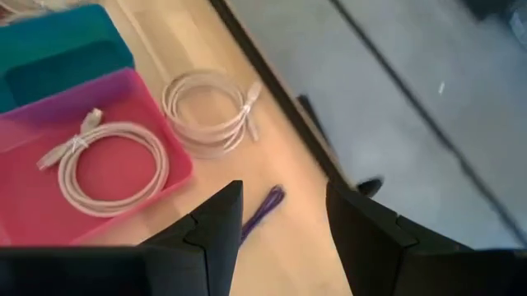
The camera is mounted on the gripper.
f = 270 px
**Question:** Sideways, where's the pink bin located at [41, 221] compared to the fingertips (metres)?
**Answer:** left 0.310 meters

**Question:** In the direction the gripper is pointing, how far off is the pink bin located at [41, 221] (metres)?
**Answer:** 0.203 meters

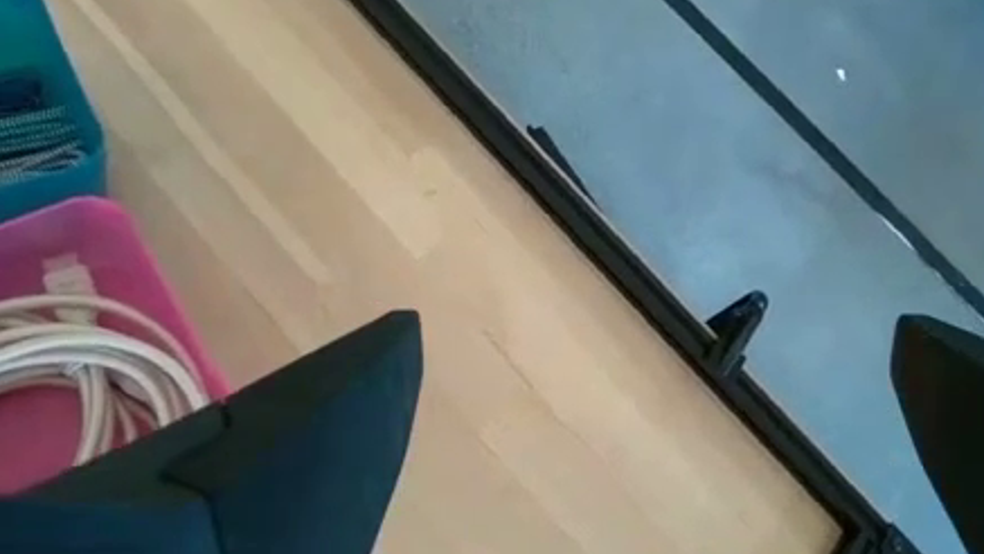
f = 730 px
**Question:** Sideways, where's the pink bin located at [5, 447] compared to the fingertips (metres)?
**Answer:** left 0.305 meters

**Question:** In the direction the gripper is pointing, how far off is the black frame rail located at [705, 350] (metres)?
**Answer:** 0.367 meters

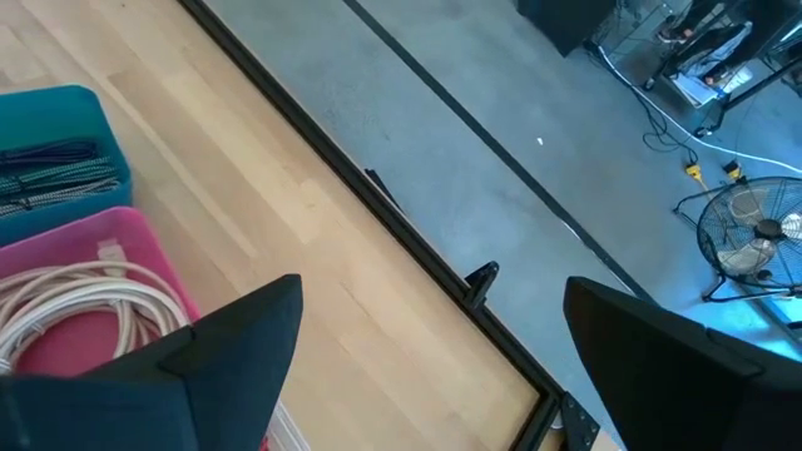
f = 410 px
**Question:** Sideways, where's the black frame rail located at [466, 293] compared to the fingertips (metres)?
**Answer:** right 0.076 meters

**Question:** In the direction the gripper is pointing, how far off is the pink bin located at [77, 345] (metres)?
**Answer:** 0.203 meters

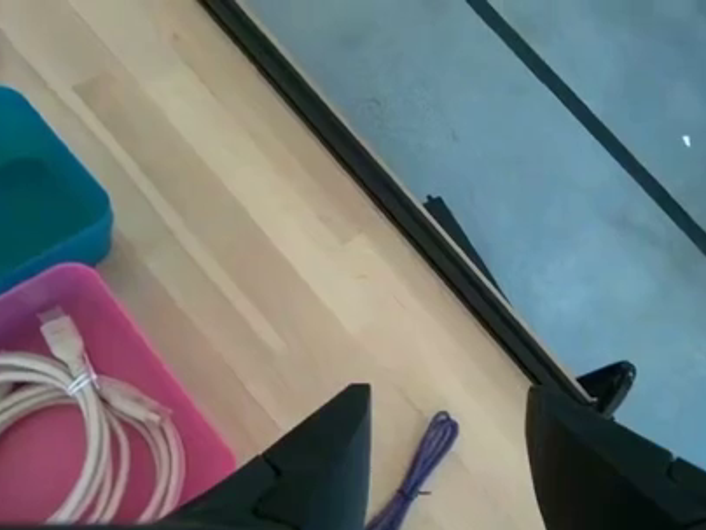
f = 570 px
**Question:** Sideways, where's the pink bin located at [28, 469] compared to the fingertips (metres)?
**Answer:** left 0.261 meters

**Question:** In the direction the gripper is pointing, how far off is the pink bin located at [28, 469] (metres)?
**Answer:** 0.219 meters

